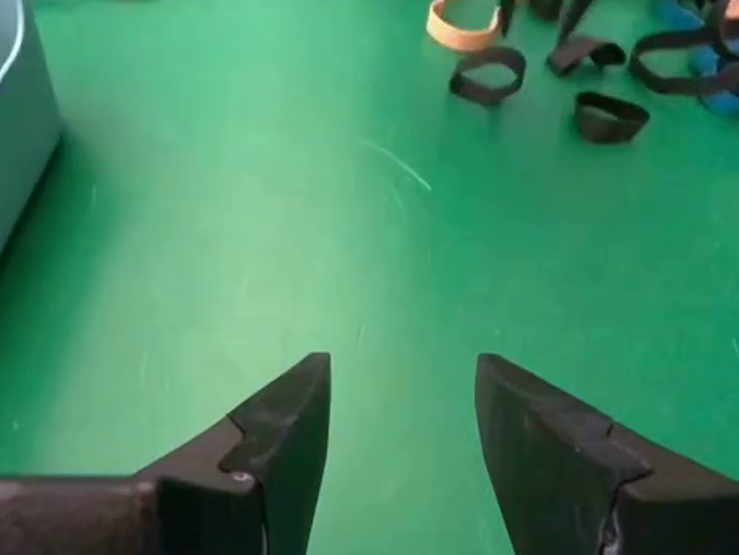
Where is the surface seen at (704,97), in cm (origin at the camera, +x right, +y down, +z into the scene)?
(24.7, -13.3, 38.7)

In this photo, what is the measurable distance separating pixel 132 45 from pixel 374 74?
0.549 feet

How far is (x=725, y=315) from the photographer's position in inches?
11.59

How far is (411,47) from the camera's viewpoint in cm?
38.9

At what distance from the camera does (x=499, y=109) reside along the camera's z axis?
14.32 inches

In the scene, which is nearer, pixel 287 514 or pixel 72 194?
pixel 287 514

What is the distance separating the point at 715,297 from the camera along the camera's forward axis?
11.83 inches

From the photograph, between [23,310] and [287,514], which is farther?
[23,310]

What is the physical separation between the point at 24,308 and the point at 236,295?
10.0 centimetres

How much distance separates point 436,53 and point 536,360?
0.803 feet

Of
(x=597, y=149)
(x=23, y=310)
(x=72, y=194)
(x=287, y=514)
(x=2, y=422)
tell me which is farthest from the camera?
(x=597, y=149)

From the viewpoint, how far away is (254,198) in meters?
0.30

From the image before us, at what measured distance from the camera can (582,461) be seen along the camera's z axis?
6.6 cm

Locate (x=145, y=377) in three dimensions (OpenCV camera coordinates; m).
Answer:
(-0.103, 0.046, 0.234)

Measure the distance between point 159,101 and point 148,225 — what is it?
0.10 metres

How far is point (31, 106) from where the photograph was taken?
9.83 inches

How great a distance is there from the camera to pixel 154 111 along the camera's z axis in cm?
32.2

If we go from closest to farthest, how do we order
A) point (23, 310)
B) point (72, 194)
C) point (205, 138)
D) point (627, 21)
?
point (23, 310)
point (72, 194)
point (205, 138)
point (627, 21)

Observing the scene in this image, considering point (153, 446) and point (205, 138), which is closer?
point (153, 446)

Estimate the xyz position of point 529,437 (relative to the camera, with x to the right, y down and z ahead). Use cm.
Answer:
(2.5, 2.5, 8.1)

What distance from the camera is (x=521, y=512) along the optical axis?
0.09 m

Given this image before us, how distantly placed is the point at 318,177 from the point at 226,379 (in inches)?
5.26

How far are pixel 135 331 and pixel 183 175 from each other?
0.329 feet
